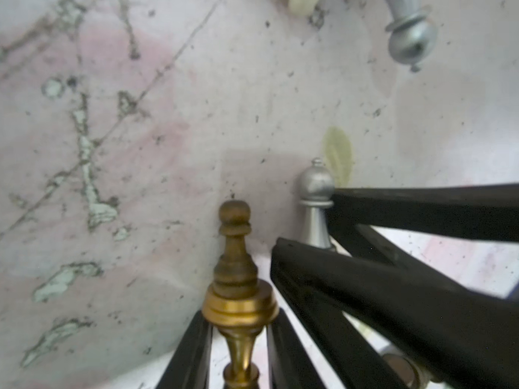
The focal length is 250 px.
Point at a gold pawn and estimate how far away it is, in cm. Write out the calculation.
Position in the image: (240, 308)
Opposite edges: (203, 315), (274, 298)
Size in the image = √((274 - 203)² + (315 - 298)²) = 73 px
Physical size ≈ 2.3 cm
Depth = focal length · physical size / size in the image = 250 · 2.3 / 73 = 7.9 cm
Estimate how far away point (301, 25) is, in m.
0.083
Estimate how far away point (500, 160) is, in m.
0.149
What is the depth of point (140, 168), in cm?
7.5
